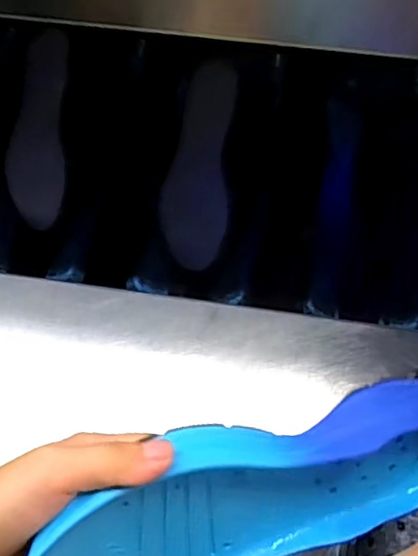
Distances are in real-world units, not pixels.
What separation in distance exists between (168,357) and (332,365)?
0.525ft

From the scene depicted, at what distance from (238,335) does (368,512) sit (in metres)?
0.257

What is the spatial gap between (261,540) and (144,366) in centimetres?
26.6

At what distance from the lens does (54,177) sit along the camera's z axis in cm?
67.7

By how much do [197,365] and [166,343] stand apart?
0.128ft

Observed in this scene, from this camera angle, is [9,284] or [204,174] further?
[204,174]

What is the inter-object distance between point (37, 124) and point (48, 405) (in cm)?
33.9

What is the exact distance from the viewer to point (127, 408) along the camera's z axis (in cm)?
53.1

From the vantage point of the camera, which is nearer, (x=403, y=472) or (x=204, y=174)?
(x=403, y=472)

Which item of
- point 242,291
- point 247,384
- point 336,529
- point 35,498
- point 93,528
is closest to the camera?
point 35,498

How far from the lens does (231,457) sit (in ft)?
0.859

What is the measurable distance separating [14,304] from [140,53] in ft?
1.454

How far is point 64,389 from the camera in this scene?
21.31 inches

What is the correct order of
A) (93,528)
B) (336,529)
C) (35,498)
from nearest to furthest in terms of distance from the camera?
(35,498), (93,528), (336,529)

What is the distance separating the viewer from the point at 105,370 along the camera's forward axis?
54.5 cm

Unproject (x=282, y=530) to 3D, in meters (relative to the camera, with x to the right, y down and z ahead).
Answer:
(0.042, 0.142, 0.308)

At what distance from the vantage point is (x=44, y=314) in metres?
0.579

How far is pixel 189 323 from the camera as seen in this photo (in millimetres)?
566

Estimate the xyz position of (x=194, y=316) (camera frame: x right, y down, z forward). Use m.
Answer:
(-0.015, 0.039, 0.570)

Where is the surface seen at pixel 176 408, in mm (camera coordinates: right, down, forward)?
(-31, 124, 526)

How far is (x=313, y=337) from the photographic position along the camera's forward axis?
0.555 metres

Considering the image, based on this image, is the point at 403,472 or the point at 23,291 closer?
the point at 403,472

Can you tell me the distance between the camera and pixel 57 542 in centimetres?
22.3
